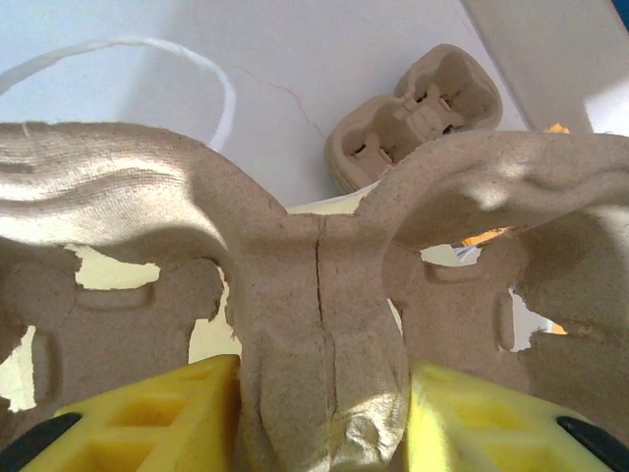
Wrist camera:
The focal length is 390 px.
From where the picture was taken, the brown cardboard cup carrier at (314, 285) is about 7.4 cm away.
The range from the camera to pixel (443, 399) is 6.9 cm.
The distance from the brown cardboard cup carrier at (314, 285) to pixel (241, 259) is 1.5 cm.
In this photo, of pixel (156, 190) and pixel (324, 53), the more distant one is pixel (324, 53).
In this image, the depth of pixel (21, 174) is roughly 6.9 cm.
